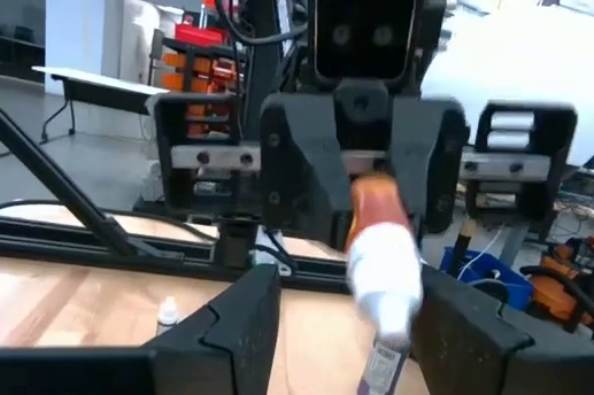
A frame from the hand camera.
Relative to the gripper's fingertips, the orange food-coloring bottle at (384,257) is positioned 1 cm right, 2 cm up and 2 cm back.
